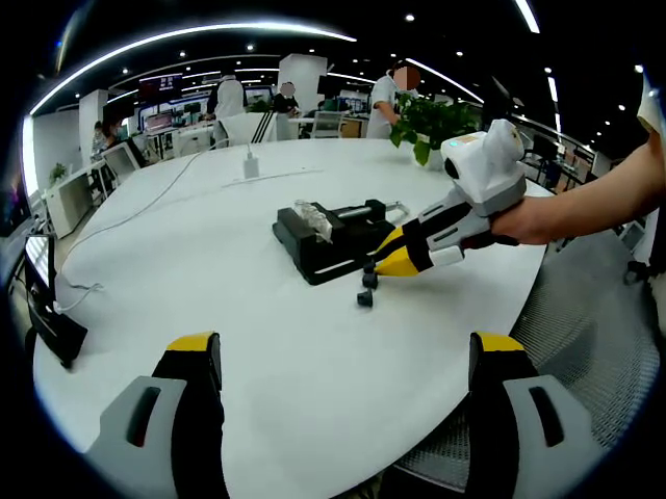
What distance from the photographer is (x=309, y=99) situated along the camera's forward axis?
14.127 ft

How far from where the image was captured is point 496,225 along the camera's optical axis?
0.536 feet

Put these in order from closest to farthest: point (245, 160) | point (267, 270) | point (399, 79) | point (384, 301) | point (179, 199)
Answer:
1. point (384, 301)
2. point (267, 270)
3. point (179, 199)
4. point (245, 160)
5. point (399, 79)

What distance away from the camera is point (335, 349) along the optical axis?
0.562ft

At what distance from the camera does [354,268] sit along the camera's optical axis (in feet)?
0.847

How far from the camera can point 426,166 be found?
0.746 m

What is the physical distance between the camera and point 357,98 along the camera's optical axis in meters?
5.173

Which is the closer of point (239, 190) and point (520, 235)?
point (520, 235)

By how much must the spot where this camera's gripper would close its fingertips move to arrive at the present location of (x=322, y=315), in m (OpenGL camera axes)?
(-0.021, -0.011, -0.086)

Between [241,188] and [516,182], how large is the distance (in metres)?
0.501

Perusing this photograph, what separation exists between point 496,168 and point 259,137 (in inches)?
47.25

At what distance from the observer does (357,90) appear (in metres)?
5.136

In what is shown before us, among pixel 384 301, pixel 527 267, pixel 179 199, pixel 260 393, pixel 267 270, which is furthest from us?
pixel 179 199

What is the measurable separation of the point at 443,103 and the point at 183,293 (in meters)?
0.904

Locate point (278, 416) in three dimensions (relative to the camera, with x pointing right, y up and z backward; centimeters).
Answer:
(-4.5, -12.5, -11.7)

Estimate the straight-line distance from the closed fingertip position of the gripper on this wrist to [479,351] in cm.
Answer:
7.2

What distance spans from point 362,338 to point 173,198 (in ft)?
1.693

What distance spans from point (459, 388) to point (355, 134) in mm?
4830

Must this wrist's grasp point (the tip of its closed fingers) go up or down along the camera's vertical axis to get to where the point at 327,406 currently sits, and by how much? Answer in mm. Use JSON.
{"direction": "down", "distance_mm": 62}

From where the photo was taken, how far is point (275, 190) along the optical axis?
0.452 meters

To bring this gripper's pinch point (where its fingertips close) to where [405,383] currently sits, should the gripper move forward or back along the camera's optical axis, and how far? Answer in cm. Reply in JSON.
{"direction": "forward", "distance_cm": 3.1}

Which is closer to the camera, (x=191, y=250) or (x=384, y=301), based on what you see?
(x=384, y=301)

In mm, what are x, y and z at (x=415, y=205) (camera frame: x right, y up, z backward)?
(160, 79, -445)

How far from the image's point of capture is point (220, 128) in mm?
898

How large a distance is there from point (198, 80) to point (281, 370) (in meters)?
6.478

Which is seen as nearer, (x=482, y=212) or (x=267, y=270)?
(x=482, y=212)

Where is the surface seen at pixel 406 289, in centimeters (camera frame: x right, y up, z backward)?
(7.5, -5.3, -23.8)
